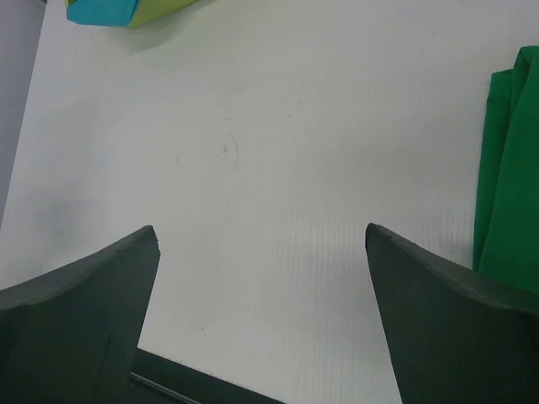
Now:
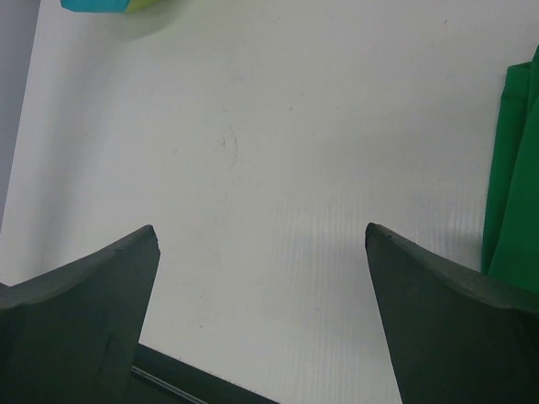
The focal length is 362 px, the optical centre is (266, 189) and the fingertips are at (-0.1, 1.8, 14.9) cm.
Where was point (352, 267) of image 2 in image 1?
[351, 270]
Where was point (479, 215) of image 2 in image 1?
[469, 220]
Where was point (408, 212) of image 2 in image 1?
[402, 220]
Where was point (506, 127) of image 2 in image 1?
[492, 129]
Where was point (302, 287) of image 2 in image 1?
[302, 288]
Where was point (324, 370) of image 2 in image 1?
[325, 368]
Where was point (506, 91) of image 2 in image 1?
[491, 95]
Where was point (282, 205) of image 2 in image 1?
[283, 208]
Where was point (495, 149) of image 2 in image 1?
[482, 150]
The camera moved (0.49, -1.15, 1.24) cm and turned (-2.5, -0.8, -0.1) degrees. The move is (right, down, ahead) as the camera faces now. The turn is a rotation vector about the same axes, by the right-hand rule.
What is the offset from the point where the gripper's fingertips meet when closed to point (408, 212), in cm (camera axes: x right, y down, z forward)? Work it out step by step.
Match in image 1: (402, 220)
Lens distortion: small
Corrected for the turn = (402, 220) rotated by (2.5, 0.8, 0.1) degrees = (407, 205)
Shift in y = 205 - 212 = -7 px, too small to triangulate
Estimated depth ≈ 26.1 cm
Right of the camera = (x - centre x) × depth / focal length = (408 - 266) × 26.1 / 362 = 10.2 cm
Down from the camera = (y - centre y) × depth / focal length = (212 - 189) × 26.1 / 362 = 1.7 cm
Offset = (right, down, depth) - fingertips = (10.2, 1.7, 26.1) - (-0.1, 1.8, 14.9) = (10.3, -0.1, 11.2) cm
Between the fingers? no
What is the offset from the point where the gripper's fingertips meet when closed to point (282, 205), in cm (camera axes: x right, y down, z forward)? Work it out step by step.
Match in image 1: (283, 208)
Lens distortion: small, but the parallax is too slight for a reliable depth
Estimated depth ≈ 32.8 cm
Right of the camera = (x - centre x) × depth / focal length = (282 - 266) × 32.8 / 362 = 1.4 cm
Down from the camera = (y - centre y) × depth / focal length = (205 - 189) × 32.8 / 362 = 1.4 cm
Offset = (right, down, depth) - fingertips = (1.4, 1.4, 32.8) - (-0.1, 1.8, 14.9) = (1.5, -0.4, 17.9) cm
Between the fingers? no
